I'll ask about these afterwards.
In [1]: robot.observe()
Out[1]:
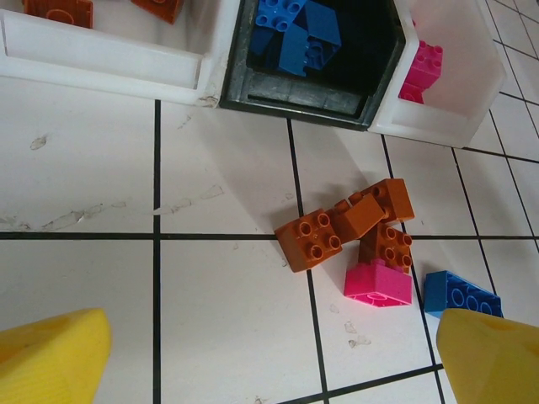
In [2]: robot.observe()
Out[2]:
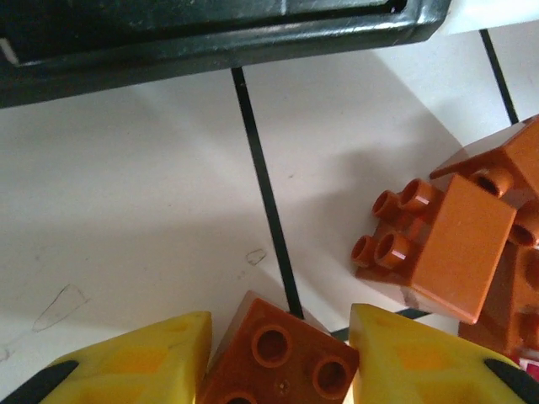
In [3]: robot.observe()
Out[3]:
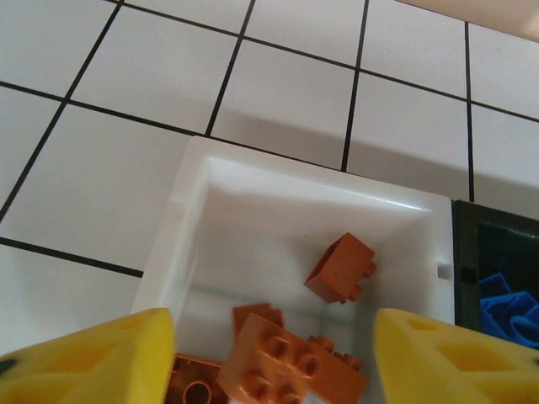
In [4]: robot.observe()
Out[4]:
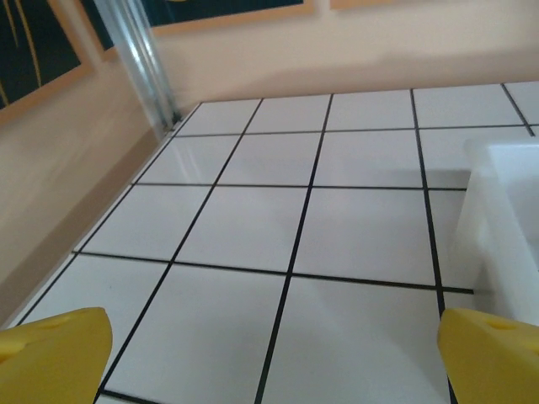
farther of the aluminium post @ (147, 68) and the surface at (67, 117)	The aluminium post @ (147, 68).
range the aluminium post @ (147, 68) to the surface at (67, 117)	15.0cm.
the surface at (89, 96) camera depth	41.0cm.
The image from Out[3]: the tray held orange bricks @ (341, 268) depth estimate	17.8cm.
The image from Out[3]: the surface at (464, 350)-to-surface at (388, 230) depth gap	9.5cm.
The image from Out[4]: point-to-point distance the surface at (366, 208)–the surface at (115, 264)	21.8cm.
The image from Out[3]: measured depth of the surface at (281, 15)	28.6cm.
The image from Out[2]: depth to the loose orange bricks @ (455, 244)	8.0cm.
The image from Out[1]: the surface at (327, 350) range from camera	21.5cm.
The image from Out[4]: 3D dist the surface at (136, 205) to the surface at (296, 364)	23.2cm.
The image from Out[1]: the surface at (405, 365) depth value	23.7cm.
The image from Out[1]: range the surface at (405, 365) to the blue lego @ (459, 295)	7.0cm.
